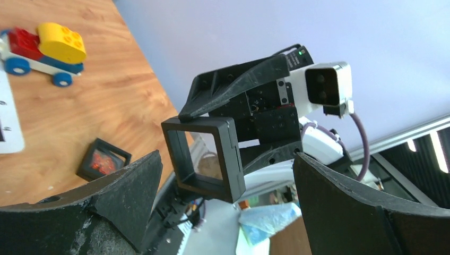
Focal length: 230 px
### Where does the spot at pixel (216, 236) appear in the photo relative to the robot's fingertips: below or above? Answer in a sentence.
In the photo, the spot at pixel (216, 236) is below the robot's fingertips.

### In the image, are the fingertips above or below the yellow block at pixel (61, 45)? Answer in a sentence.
In the image, the fingertips are below the yellow block at pixel (61, 45).

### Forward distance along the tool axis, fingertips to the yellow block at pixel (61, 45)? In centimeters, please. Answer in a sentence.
Along the tool axis, the yellow block at pixel (61, 45) sits beyond the tool tip by 21.8 centimeters.

